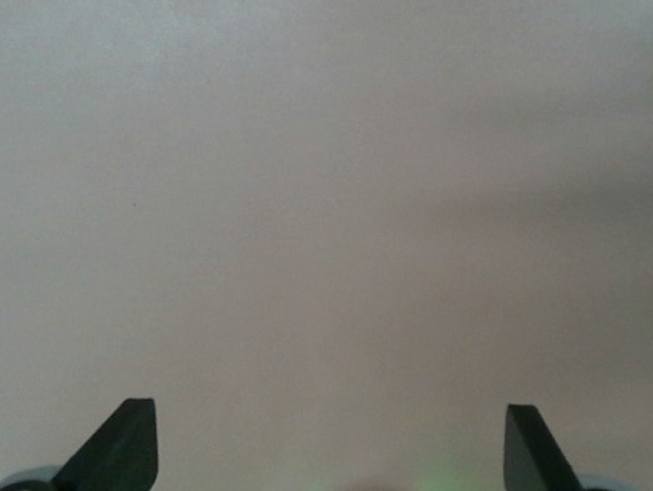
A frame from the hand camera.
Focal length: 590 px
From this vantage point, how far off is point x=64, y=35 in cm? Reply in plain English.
59.5 cm or so.

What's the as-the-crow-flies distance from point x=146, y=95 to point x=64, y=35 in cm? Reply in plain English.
I get 9.6 cm.

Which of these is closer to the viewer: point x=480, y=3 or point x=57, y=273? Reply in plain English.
Point x=480, y=3 sits closer.

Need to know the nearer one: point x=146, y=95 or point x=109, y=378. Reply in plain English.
Point x=146, y=95 is nearer the lens.

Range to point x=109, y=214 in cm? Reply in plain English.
Depth: 64.9 cm.

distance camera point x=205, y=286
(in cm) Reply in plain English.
Somewhere near 66.7 cm.

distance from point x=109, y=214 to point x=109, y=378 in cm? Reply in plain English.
My estimate is 19.7 cm.

